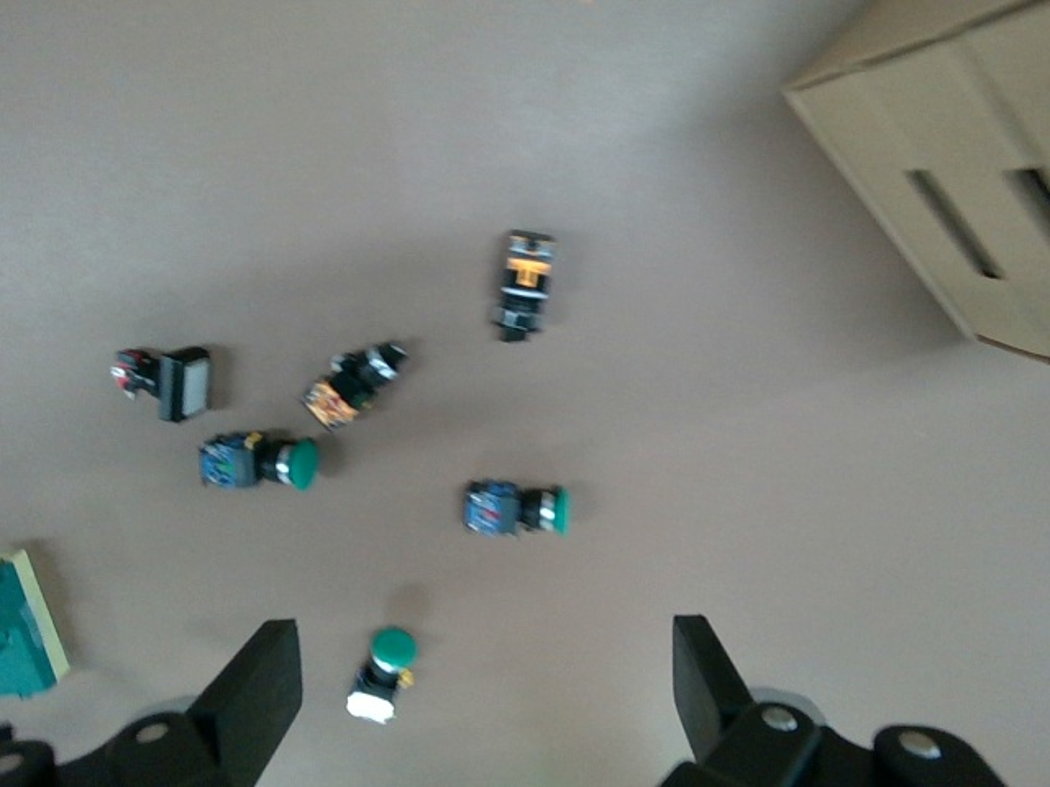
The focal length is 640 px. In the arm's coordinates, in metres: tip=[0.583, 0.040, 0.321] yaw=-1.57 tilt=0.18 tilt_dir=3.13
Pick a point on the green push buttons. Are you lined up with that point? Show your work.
Green push buttons: pixel (517, 509)
Spot straight below the gripper: (510, 346)
Gap right in the picture ≈ 0.004 m
Gap up in the picture ≈ -0.123 m
Picture right, in the arm's axes = (cos(yaw), sin(yaw)) = (cos(-1.57), sin(-1.57)) = (0.001, -1.000)
Picture up, in the arm's axes = (-sin(yaw), cos(yaw)) = (1.000, 0.001)
Move = gap right × picture right + gap up × picture up = 0.004 × (0.001, -1.000) + (-0.123) × (1.000, 0.001) = (-0.123, -0.004) m
New position = tip + move = (0.583, 0.040) + (-0.123, -0.004) = (0.460, 0.036) m
Length of the move = √((-0.123)² + (-0.004)²) = 0.123 m
Lined up (within 0.02 m)? 0.123 ≥ 0.02, so no
